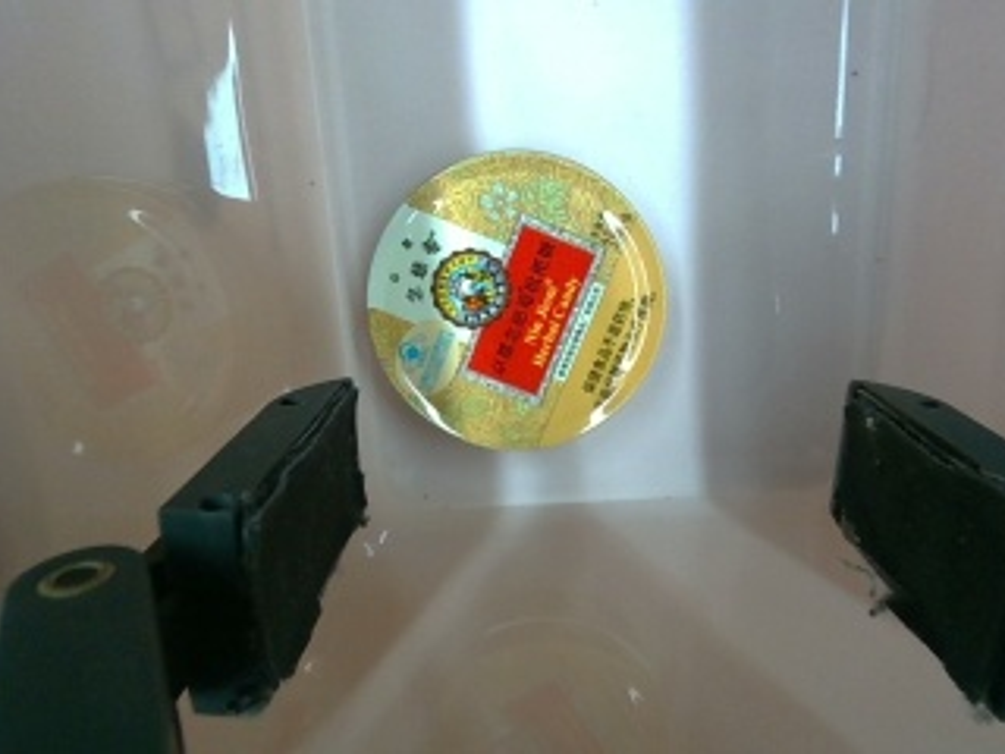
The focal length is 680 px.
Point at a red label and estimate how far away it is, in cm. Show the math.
Position in the image: (519, 296)
Opposite edges: (502, 382), (560, 239)
Apparent span = sqrt((560 - 502)**2 + (382 - 239)**2) = 154 px
Physical span ~ 3.5 cm
Distance from the camera = focal length * physical span / apparent span = 680 * 3.5 / 154 = 15.5 cm
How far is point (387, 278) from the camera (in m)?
0.154
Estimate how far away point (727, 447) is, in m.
0.190
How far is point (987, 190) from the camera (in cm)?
17.1
